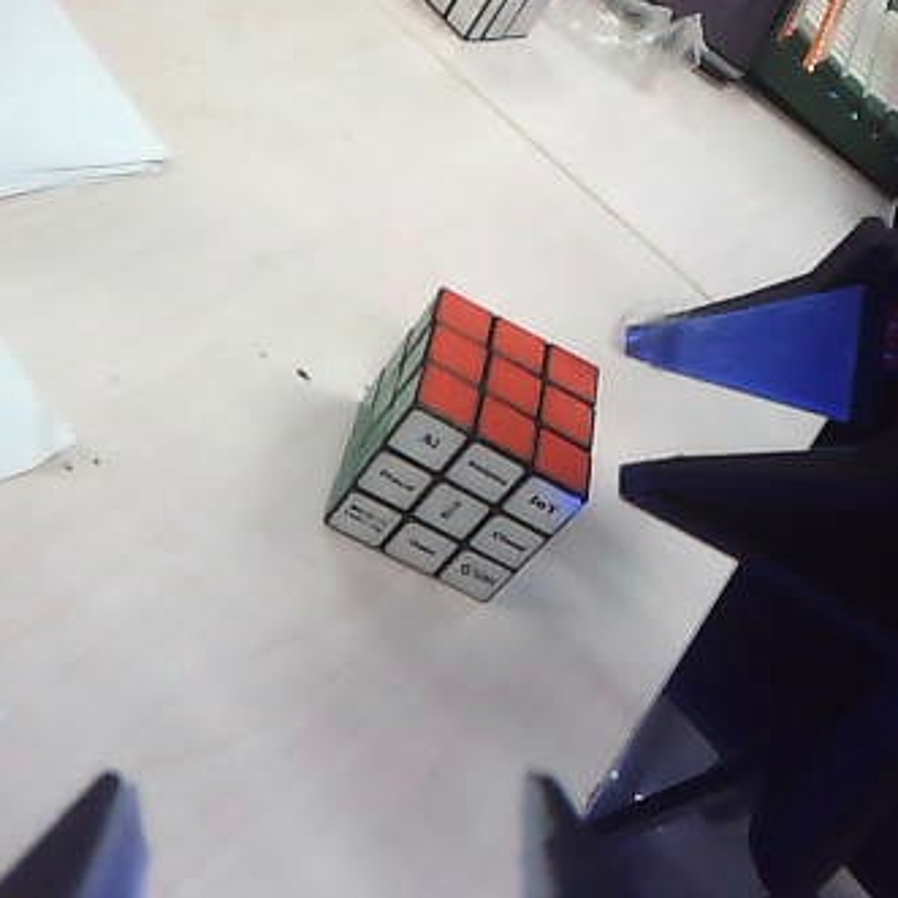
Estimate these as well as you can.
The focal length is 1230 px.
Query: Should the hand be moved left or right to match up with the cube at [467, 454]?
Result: I'd say right.
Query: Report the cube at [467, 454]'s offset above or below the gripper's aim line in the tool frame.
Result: Move the gripper 121 millimeters down.
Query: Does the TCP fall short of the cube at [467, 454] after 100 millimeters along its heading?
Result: yes
